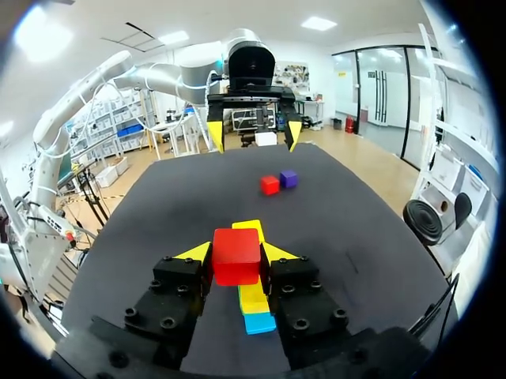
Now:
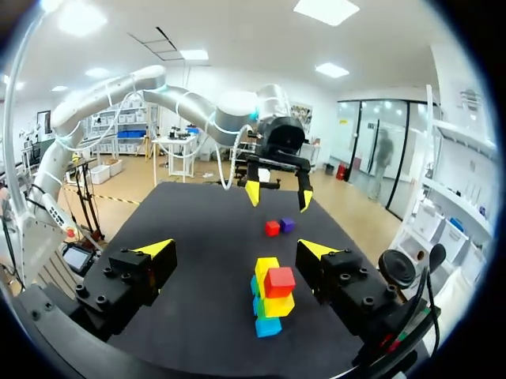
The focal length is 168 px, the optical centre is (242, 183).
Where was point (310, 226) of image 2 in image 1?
[317, 176]
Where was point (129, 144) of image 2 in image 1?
[131, 140]
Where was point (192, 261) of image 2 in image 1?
[177, 237]
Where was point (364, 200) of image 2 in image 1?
[378, 151]
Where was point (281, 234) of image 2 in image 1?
[283, 190]
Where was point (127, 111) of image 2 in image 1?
[121, 110]
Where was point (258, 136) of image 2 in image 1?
[224, 76]
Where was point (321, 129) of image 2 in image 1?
[321, 85]
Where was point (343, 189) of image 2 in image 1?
[355, 142]
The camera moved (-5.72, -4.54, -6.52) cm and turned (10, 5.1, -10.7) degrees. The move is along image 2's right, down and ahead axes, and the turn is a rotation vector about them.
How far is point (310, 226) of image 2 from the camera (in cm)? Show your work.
Match in image 1: (317, 176)
Lens distortion: too large to triangulate
Estimated depth ≈ 49.5 cm
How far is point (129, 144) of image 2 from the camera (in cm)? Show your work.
Match in image 1: (131, 140)
Lens distortion: too large to triangulate
Estimated depth ≈ 377.2 cm
